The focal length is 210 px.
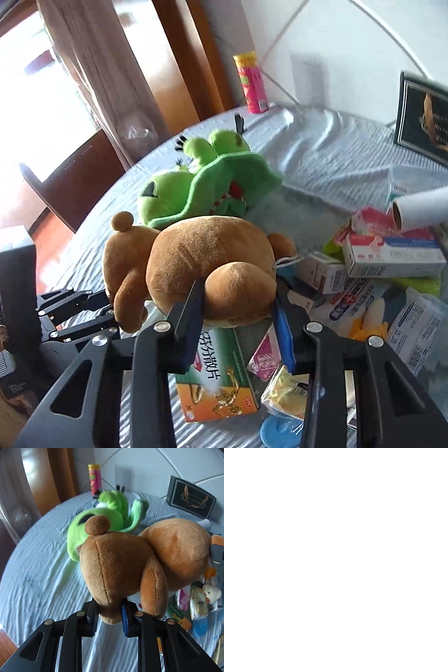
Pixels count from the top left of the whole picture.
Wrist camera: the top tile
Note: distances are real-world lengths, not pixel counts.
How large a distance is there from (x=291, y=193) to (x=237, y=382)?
0.293 m

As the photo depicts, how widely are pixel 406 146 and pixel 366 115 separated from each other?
0.181m

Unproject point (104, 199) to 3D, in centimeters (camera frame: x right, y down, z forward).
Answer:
(-35.3, -7.5, 55.1)

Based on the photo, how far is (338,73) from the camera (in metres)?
0.420

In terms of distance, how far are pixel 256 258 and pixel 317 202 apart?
0.758 ft

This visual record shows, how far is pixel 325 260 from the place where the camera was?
19.9 cm

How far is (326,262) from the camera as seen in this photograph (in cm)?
19.7

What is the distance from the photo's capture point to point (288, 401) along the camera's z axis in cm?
14.1

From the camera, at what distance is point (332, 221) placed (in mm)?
284

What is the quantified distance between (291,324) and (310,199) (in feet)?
0.922

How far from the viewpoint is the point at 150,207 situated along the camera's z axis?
0.234 meters

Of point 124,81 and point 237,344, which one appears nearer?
point 237,344

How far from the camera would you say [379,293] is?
7.07 inches

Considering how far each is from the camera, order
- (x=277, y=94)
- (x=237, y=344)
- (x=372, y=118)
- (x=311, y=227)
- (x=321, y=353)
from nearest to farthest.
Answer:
(x=321, y=353) < (x=237, y=344) < (x=311, y=227) < (x=372, y=118) < (x=277, y=94)

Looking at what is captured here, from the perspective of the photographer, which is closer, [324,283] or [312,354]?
[312,354]

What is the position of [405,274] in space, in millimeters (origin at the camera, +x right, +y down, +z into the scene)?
(189, 50, 156)

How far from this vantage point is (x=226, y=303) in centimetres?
9.9

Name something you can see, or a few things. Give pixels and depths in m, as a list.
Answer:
- green plush (202,186): 0.216 m
